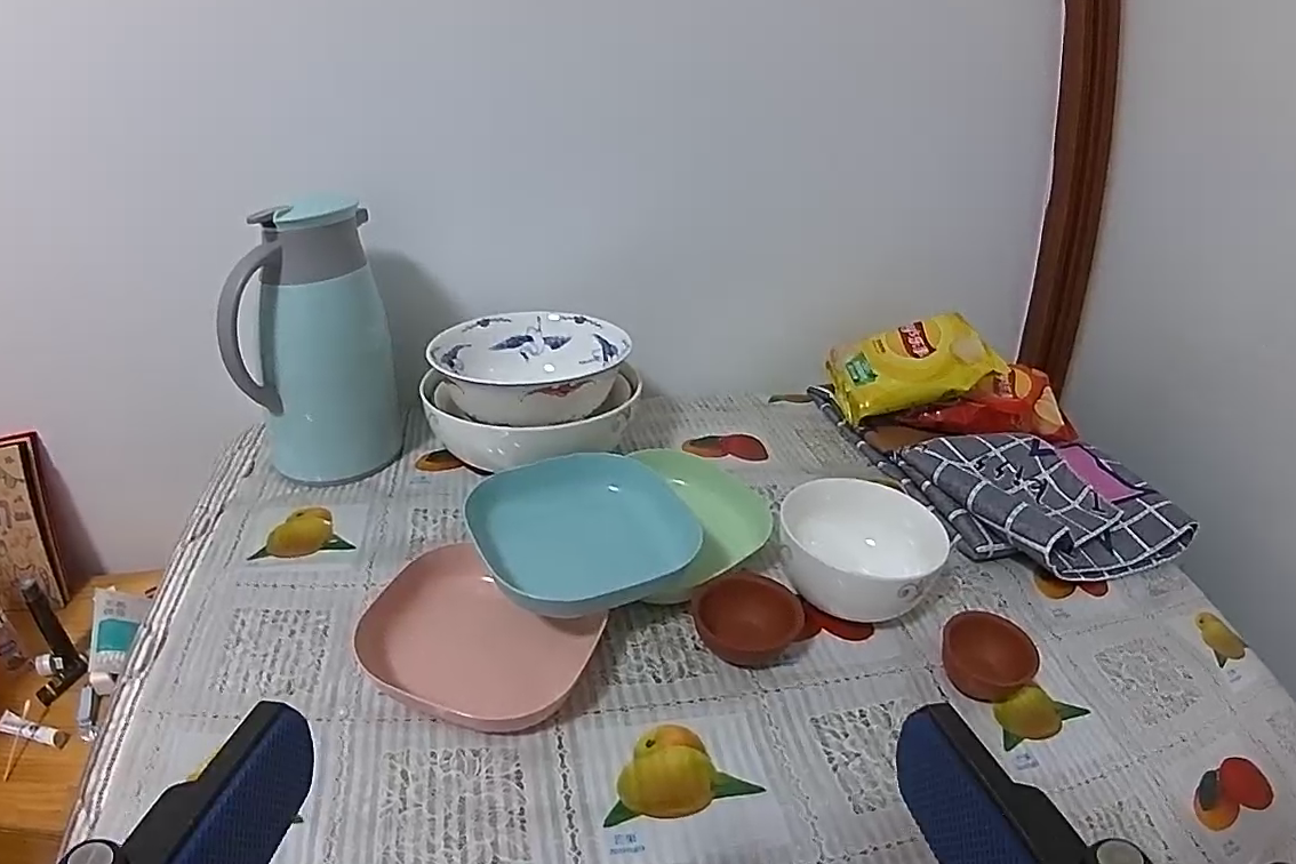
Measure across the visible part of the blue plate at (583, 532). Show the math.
Actual size ≈ 13.6 cm
Edge pixels: (484, 560), (683, 504)
Apparent size = √((683 - 484)² + (560 - 504)²) = 207 px
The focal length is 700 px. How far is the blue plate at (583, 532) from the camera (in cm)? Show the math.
Distance from the camera = focal length × actual size / apparent size = 700 × 13.6 / 207 = 46.0 cm
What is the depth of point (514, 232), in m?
0.639
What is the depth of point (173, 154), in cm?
51.5
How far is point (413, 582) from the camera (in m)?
0.449
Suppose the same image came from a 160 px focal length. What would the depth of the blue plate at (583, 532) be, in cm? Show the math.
Distance from the camera = focal length × actual size / apparent size = 160 × 13.6 / 207 = 10.5 cm
